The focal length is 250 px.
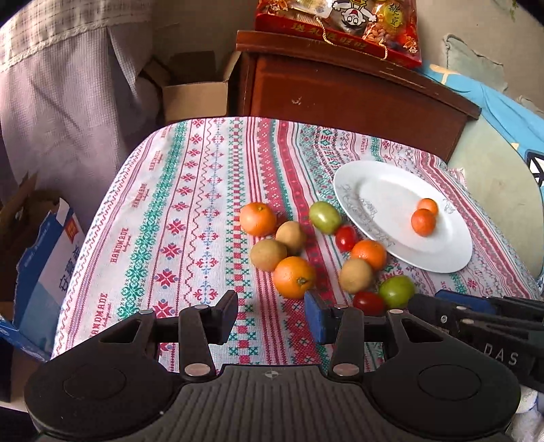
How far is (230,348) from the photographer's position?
0.155m

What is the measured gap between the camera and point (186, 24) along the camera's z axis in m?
0.489

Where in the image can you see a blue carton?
(44,265)

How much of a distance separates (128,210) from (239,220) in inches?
4.60

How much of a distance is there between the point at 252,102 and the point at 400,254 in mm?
286

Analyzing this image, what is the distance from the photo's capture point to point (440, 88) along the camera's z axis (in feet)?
1.039

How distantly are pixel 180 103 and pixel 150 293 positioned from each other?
0.387m

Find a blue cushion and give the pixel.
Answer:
(503, 112)

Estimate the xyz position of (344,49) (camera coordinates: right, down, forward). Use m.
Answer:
(0.098, -0.254, 0.269)

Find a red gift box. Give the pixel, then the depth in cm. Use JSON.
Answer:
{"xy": [336, 24], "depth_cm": 39.6}

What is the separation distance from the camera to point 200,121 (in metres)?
0.339

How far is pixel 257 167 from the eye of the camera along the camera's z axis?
0.317 meters

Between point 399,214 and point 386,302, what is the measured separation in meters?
0.147

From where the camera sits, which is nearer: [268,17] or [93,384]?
[93,384]

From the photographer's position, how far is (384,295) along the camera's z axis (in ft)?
0.614

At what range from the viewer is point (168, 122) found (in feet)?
1.404

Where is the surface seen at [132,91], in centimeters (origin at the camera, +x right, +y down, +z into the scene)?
(-23.6, -24.1, 32.6)

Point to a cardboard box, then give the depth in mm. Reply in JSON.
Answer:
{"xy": [193, 95], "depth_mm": 407}

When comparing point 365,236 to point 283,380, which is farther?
point 365,236

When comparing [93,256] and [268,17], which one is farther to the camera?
[268,17]

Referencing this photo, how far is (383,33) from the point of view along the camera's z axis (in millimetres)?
397

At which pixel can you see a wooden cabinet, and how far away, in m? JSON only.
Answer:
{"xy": [340, 88], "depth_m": 0.326}

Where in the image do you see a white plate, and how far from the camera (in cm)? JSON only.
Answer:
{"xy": [380, 183], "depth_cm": 32.9}
